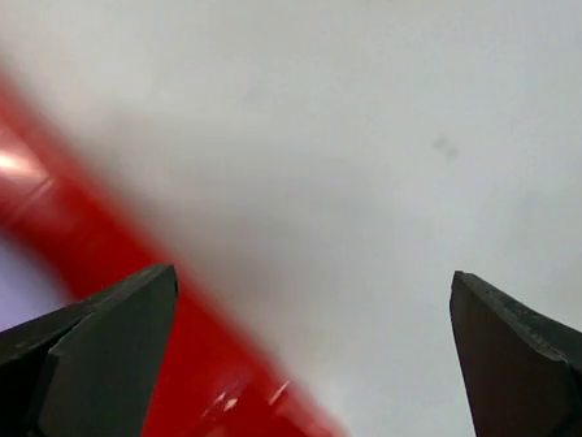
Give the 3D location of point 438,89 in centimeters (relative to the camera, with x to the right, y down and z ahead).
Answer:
(12.4, -10.9, 42.3)

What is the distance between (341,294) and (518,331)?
31.8cm

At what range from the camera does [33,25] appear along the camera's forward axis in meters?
0.320

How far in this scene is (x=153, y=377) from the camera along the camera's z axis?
0.139m

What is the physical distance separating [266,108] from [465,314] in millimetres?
274

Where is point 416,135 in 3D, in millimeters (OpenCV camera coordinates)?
(104, -69, 419)

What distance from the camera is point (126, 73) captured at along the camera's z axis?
1.117ft

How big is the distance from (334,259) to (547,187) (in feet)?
0.764

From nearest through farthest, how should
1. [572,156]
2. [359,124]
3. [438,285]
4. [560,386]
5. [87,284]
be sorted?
1. [560,386]
2. [87,284]
3. [359,124]
4. [438,285]
5. [572,156]

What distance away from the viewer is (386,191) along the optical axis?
414 mm

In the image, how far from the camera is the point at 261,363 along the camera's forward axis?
15.33 inches

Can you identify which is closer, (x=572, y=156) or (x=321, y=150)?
(x=321, y=150)

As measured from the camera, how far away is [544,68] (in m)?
0.460

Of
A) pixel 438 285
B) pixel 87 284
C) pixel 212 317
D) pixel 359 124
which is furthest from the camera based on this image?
pixel 438 285

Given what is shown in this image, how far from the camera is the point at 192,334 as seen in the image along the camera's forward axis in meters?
0.366

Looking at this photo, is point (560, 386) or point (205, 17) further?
point (205, 17)

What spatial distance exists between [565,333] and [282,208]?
300mm

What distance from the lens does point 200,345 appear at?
0.368 m

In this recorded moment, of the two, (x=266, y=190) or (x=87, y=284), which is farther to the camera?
(x=266, y=190)

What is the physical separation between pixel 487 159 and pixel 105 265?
1.070 feet

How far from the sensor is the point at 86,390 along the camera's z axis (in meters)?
0.101

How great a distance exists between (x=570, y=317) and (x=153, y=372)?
490mm

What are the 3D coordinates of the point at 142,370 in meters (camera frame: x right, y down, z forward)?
(-0.037, 0.038, 0.129)
